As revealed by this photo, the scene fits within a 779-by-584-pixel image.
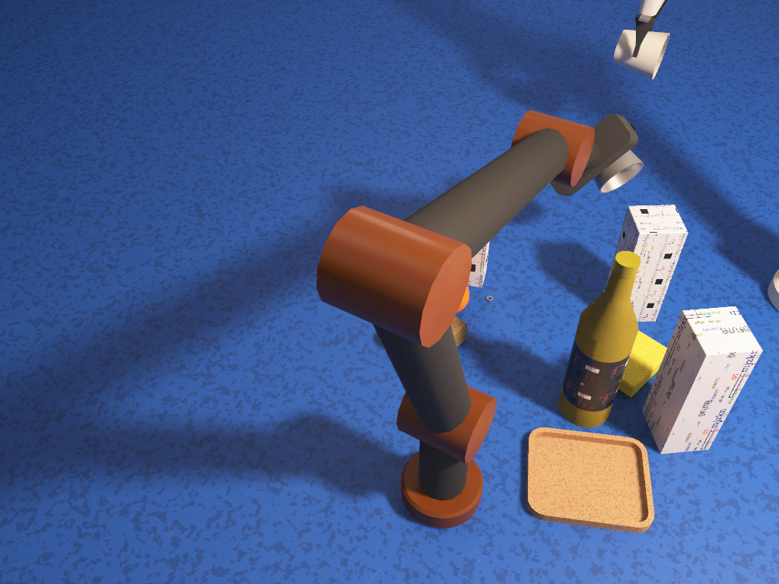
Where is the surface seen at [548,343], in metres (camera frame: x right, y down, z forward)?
(0.259, 0.084, 1.172)

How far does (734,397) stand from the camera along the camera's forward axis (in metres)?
0.937

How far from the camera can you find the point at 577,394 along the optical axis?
1.015 m

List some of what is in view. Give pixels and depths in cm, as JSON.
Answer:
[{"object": "tray", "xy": [589, 480], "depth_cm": 99.1}, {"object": "bottle", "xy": [601, 348], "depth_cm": 93.4}]

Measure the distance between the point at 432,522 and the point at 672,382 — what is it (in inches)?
14.66

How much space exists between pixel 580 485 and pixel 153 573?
0.575 metres

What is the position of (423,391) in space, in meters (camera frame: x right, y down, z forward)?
(0.033, 0.097, 0.696)

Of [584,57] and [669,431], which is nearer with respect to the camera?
[669,431]

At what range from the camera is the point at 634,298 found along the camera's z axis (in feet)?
3.814

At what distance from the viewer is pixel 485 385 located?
1.113 meters

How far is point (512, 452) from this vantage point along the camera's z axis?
102.8 cm

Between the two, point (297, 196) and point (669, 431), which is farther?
point (297, 196)

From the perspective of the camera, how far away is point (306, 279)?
4.218 ft

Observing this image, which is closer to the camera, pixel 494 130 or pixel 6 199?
pixel 6 199

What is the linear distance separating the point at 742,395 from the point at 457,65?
1110 mm

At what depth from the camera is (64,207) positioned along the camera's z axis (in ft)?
4.728

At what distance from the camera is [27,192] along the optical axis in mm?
1479

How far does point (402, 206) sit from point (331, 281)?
911 mm
